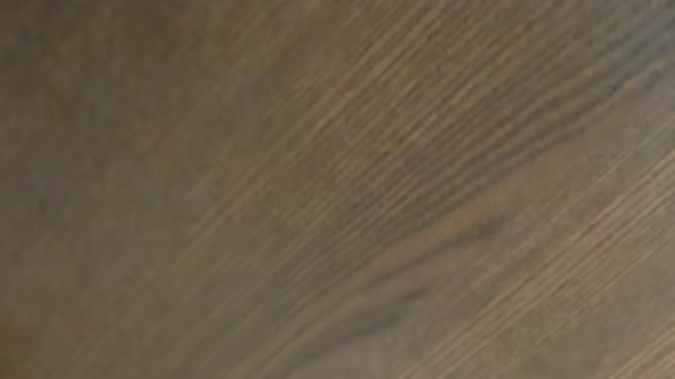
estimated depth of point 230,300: 311mm.
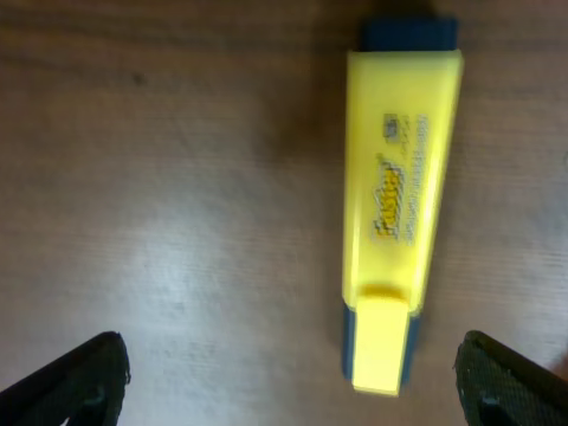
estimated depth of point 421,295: 116mm.
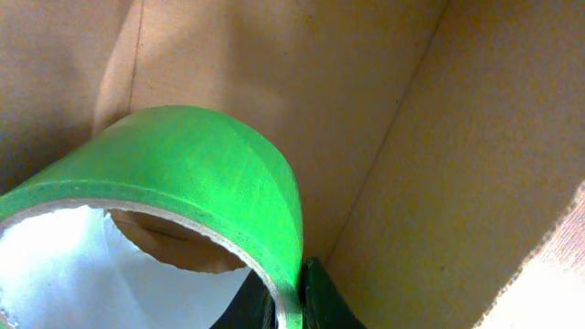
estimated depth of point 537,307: 200mm.
